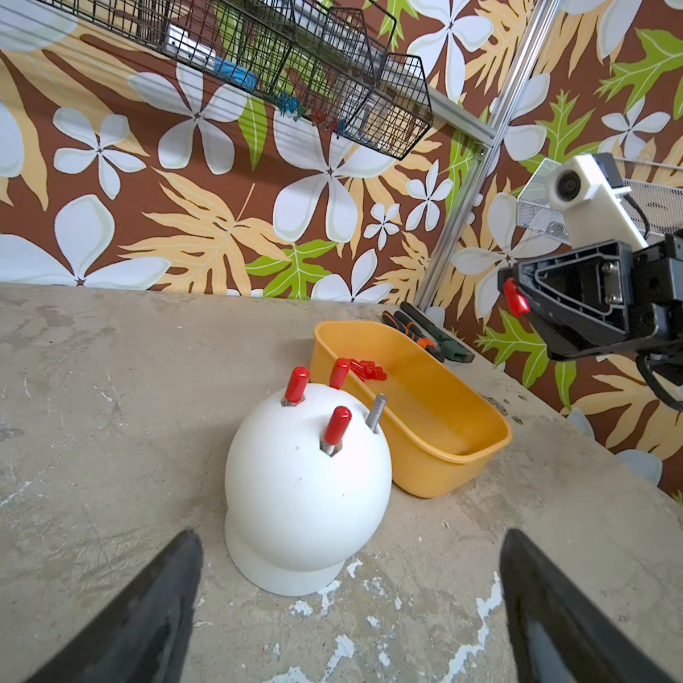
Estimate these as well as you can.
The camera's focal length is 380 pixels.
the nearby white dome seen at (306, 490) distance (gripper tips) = 135 millimetres.
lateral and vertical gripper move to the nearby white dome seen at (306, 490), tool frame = Left 28 millimetres and down 88 millimetres.
